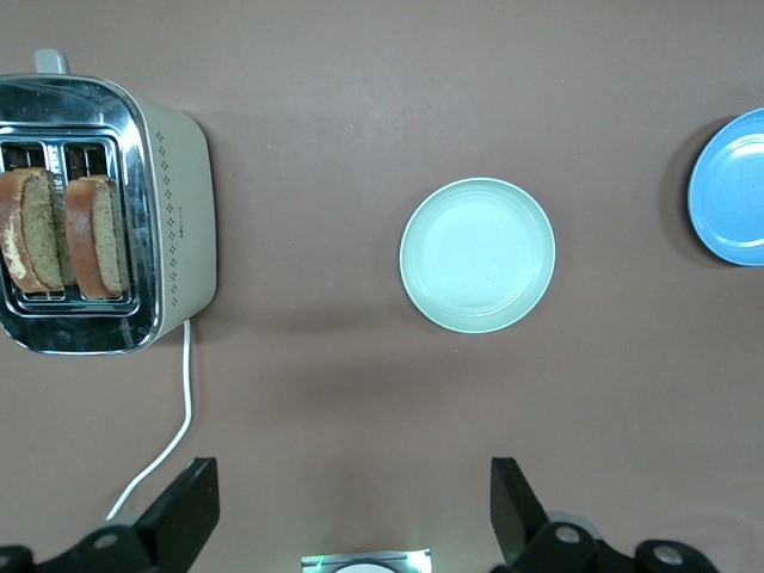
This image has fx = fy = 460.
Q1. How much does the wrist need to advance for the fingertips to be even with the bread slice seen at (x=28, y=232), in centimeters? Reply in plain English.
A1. Looking down the gripper's axis, the fingertips are behind the bread slice seen at (x=28, y=232) by 21.4 cm.

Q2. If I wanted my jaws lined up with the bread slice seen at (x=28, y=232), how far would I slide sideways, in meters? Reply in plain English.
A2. The sideways correction needed to align the end effector with the bread slice seen at (x=28, y=232) is 0.279 m to the left.

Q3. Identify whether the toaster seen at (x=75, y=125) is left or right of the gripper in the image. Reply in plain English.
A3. Aligning the TCP with the toaster seen at (x=75, y=125) requires a shift to the left.

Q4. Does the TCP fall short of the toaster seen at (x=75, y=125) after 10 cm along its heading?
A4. yes

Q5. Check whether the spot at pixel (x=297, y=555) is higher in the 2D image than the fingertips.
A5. No.

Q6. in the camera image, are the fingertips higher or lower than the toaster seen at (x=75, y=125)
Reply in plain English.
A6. The fingertips are lower in the camera image.

